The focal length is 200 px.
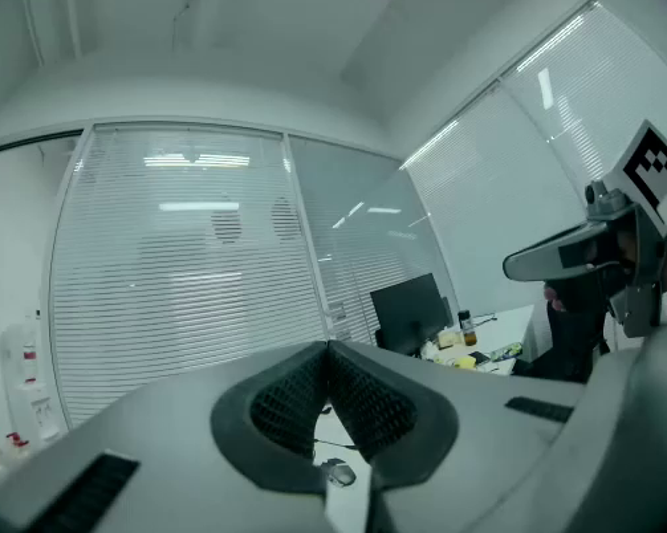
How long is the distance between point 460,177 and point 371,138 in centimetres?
103.8

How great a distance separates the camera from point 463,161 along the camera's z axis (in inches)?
59.51

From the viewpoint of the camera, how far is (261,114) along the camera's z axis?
1283 mm

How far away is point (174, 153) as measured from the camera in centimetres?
88.9

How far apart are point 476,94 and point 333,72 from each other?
193.1cm

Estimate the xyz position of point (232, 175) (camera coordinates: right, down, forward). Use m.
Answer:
(-0.606, -0.537, 1.046)

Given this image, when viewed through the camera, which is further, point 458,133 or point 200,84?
point 458,133

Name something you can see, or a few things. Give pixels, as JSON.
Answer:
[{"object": "mouse", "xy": [337, 473]}]

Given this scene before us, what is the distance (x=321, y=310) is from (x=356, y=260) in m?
0.41

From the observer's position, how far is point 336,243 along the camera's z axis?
1.23 metres

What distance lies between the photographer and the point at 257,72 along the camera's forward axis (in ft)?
4.78

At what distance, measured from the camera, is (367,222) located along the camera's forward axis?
143.3 centimetres

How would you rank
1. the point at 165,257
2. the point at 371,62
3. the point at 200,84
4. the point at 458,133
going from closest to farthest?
the point at 165,257 < the point at 200,84 < the point at 458,133 < the point at 371,62

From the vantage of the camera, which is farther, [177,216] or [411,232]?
[411,232]

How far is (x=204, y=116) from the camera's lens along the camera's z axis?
3.351 feet

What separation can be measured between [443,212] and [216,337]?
1990 millimetres

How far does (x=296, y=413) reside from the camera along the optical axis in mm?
84

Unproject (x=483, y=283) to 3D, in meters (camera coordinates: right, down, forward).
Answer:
(1.276, 0.166, 1.506)
